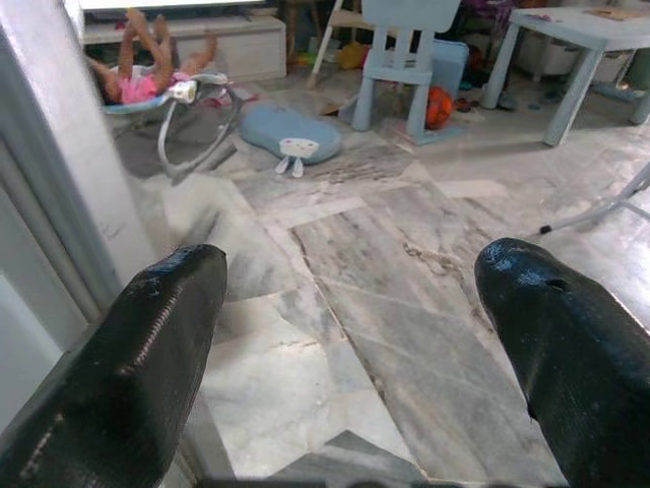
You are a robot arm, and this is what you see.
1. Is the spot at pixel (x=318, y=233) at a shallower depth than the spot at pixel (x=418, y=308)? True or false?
false
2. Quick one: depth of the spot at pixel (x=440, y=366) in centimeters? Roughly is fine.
In camera coordinates, the spot at pixel (x=440, y=366) has a depth of 101 cm.
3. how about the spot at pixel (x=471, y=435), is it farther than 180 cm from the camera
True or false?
false
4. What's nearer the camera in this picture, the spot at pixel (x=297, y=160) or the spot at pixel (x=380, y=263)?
Of the spot at pixel (x=297, y=160) and the spot at pixel (x=380, y=263), the one in front from the camera's view is the spot at pixel (x=380, y=263).
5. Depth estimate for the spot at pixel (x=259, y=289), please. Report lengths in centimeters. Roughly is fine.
The spot at pixel (x=259, y=289) lies at roughly 116 cm from the camera.
